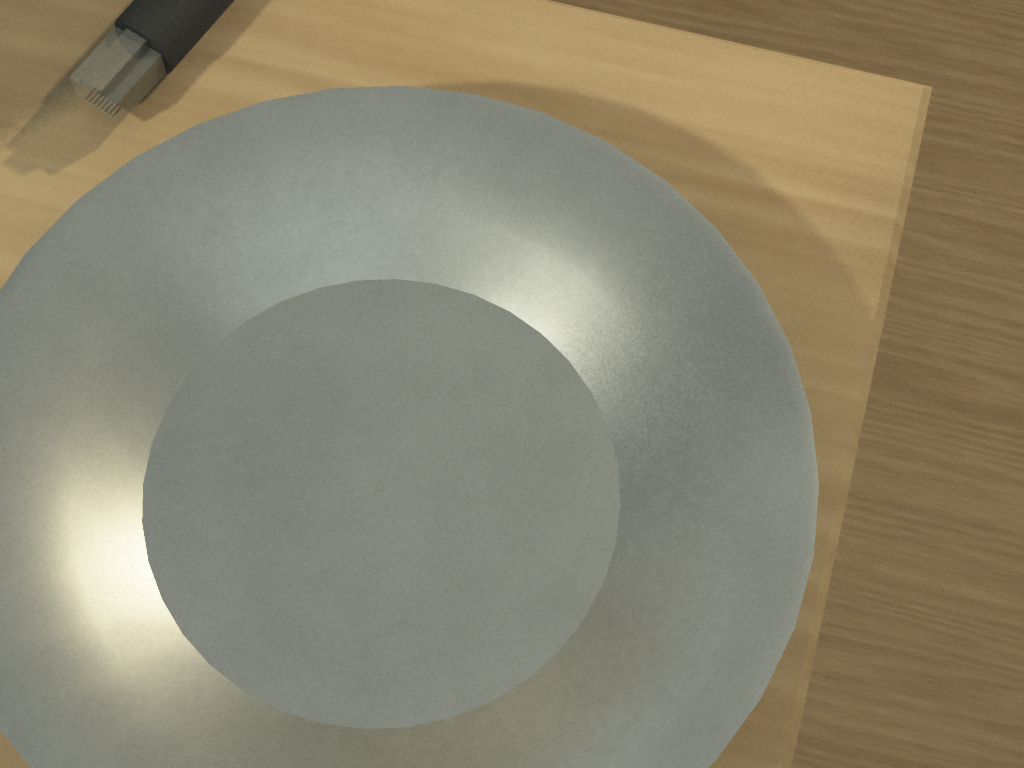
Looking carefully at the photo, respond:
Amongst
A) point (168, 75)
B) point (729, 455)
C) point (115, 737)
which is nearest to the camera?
point (115, 737)

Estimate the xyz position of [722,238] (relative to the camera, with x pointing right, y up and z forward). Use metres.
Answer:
(0.039, 0.027, 0.376)

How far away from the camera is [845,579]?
1179 mm

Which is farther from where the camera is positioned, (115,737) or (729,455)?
(729,455)

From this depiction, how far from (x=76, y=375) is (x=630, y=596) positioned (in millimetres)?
110

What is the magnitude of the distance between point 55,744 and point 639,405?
12.1 centimetres

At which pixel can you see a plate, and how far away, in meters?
(393, 453), 0.374 meters

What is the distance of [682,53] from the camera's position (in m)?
0.414

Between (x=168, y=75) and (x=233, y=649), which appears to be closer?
(x=233, y=649)

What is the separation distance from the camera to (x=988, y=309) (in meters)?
1.250

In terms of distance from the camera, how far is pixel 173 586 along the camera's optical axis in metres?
0.363

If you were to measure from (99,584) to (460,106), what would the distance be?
113 mm

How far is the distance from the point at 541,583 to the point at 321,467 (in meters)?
0.047

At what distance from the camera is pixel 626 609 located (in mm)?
359

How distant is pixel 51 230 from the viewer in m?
0.375

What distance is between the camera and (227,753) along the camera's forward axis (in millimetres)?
345

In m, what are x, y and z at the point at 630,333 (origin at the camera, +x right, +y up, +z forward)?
(0.022, 0.010, 0.378)

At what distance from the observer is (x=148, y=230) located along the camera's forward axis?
379 millimetres
